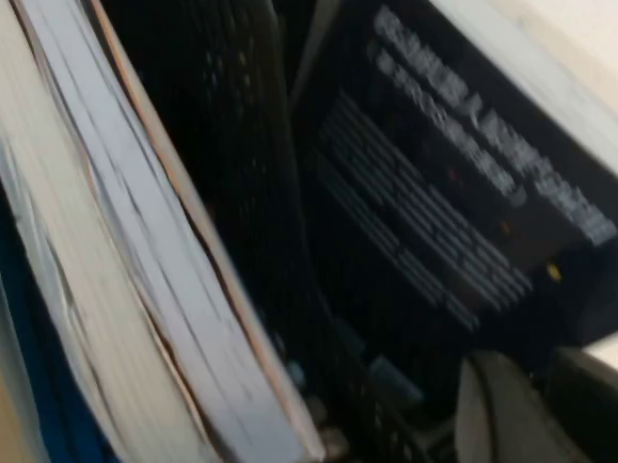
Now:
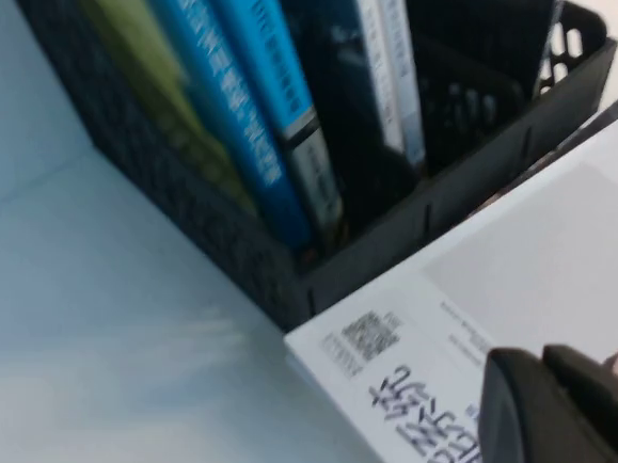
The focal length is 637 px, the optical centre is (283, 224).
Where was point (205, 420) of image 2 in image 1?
out of view
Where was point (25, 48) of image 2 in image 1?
out of view
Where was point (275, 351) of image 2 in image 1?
out of view
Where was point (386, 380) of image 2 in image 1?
out of view
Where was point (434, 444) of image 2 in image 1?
out of view
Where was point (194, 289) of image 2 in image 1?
out of view
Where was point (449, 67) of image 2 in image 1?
[371, 387]
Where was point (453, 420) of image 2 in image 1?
out of view
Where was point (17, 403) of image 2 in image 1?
out of view
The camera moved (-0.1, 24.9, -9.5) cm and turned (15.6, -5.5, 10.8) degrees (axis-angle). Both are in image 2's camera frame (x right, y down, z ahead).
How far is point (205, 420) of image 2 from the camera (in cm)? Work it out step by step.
Match in image 1: out of view, so can't triangulate
Estimated depth ~ 36.5 cm
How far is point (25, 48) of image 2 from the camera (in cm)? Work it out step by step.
Match in image 1: out of view, so can't triangulate
Estimated depth ~ 43.1 cm
